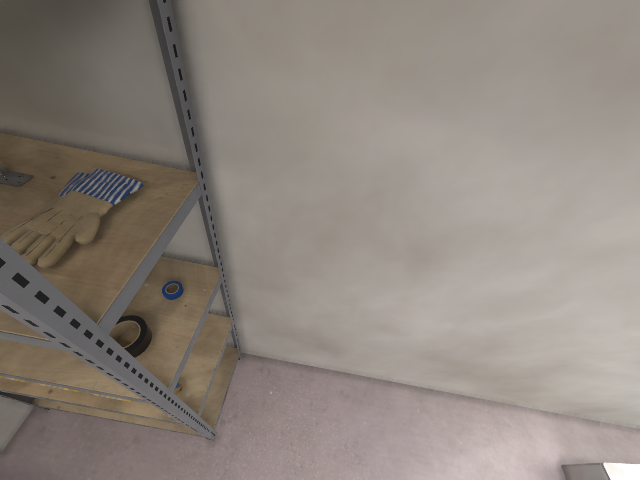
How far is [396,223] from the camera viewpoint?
2.467 feet

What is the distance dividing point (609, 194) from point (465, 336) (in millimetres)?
767

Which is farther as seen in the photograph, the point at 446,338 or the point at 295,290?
the point at 446,338

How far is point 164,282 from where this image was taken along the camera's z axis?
0.952 metres

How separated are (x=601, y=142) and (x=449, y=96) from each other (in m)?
0.310

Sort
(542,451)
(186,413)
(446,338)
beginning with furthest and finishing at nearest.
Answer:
(542,451) → (446,338) → (186,413)

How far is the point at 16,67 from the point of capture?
0.574m

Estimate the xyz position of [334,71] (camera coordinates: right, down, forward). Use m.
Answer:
(0.026, -0.304, 0.499)

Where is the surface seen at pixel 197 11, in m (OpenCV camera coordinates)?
(-0.204, -0.380, 0.461)

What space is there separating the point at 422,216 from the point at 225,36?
0.574 m

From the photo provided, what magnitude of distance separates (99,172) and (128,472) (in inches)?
59.04

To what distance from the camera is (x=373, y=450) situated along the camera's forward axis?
59.54 inches

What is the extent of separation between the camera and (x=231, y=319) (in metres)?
1.284

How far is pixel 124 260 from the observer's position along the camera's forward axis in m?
0.514

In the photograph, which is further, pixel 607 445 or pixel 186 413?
pixel 607 445

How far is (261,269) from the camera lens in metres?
1.010

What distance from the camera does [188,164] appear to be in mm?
700

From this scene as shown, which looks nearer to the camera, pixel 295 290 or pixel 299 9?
pixel 299 9

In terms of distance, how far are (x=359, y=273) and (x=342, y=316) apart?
33.2cm

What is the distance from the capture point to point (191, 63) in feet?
1.713

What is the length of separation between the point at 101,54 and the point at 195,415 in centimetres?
112.5

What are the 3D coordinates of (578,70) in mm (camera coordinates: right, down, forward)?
(420, -275, 450)

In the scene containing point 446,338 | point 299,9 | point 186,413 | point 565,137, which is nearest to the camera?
point 299,9
